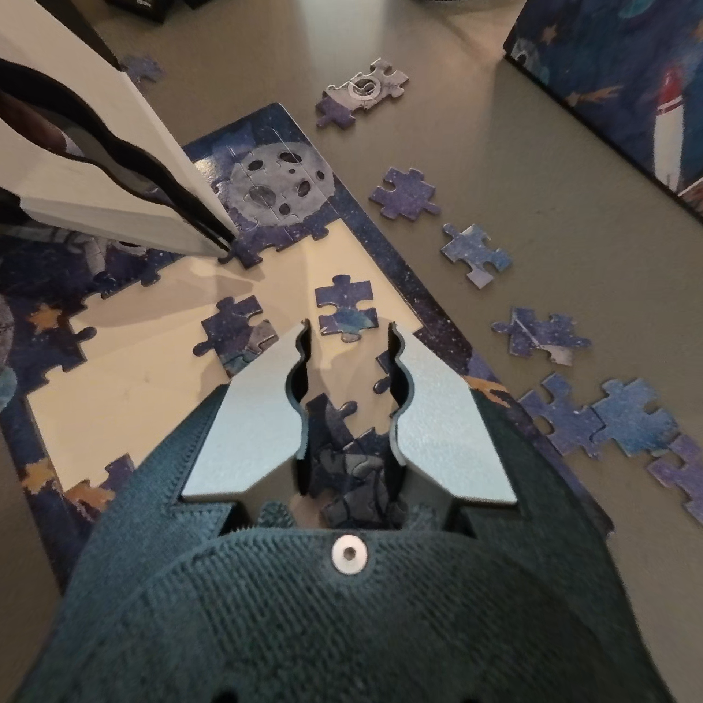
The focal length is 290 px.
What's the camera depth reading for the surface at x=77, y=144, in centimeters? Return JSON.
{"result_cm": 17.2}
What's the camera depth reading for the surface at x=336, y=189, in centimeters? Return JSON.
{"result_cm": 17.9}
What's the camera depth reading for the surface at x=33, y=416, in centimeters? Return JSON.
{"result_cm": 14.5}
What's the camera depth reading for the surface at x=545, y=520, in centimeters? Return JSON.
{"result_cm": 5.9}
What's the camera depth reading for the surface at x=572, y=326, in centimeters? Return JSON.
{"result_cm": 15.7}
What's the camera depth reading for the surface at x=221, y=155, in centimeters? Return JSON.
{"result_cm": 18.5}
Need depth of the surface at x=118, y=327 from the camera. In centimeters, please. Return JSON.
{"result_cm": 15.7}
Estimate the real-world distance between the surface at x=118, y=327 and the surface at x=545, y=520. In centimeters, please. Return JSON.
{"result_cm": 19.5}
